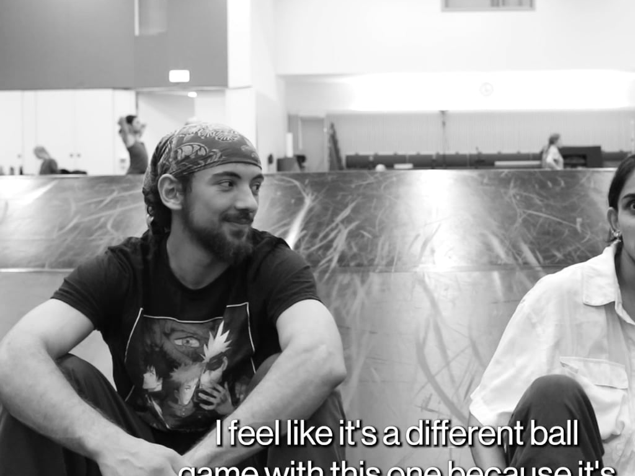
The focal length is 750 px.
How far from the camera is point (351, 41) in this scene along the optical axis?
13643 mm

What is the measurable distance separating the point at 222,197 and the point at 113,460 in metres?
0.53

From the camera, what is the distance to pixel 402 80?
14.0m

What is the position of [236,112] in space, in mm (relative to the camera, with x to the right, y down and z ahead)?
(-1294, -2041, 12235)

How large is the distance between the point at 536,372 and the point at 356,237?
1.76 metres

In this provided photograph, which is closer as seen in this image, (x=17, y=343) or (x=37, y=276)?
(x=17, y=343)

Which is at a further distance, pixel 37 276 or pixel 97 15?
pixel 97 15

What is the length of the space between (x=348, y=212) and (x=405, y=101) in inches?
437

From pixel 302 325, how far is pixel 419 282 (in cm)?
123

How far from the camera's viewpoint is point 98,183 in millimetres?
3904

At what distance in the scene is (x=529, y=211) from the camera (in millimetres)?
3214

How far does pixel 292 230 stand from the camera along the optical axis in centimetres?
312

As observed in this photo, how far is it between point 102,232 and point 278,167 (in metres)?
9.81

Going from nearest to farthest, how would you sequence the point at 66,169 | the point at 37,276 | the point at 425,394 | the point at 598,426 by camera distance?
the point at 598,426 → the point at 425,394 → the point at 37,276 → the point at 66,169

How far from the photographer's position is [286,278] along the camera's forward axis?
1475 millimetres

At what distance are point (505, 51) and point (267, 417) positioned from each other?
515 inches

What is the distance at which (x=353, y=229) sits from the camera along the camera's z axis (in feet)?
10.2

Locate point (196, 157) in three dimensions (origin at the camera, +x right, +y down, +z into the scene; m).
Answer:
(-0.24, -0.16, 1.53)

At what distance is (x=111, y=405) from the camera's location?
1387 mm

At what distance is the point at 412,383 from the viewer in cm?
191

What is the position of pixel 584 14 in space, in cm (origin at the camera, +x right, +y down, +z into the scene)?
(487, -408, 1306)

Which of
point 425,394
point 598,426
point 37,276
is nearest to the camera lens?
point 598,426
